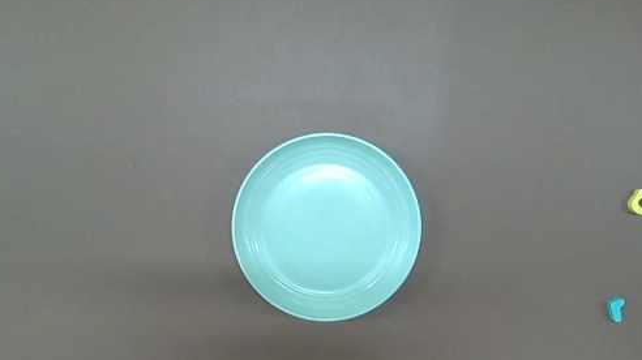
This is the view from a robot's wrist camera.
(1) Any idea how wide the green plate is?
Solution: ~0.196 m
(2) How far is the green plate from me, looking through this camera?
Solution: ~0.545 m
